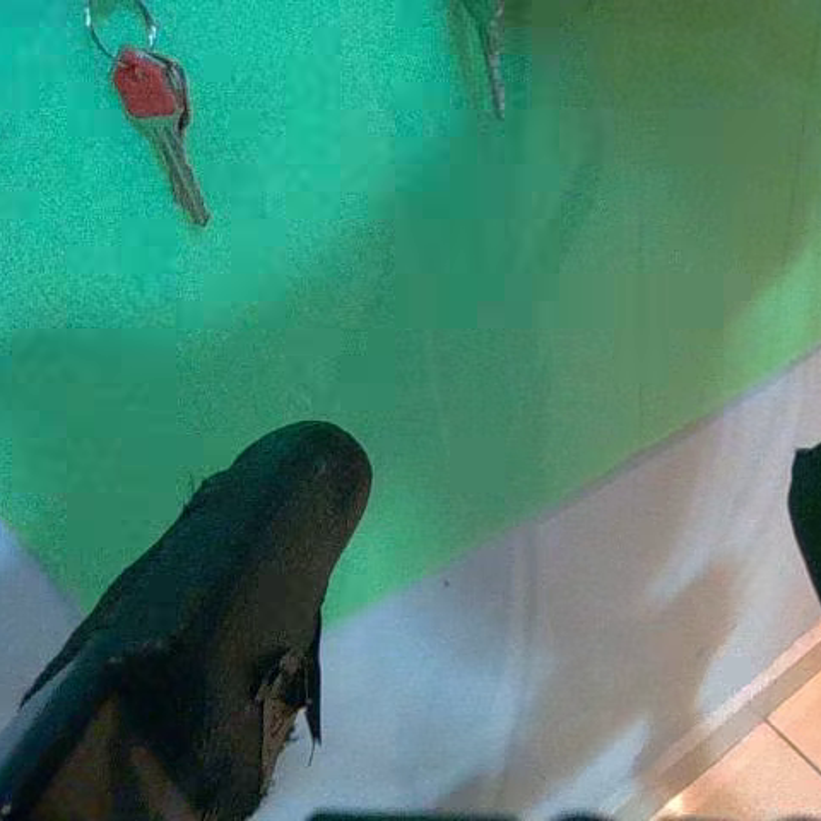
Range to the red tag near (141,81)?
approx. 20.2 cm

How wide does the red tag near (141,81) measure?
approx. 1.5 cm

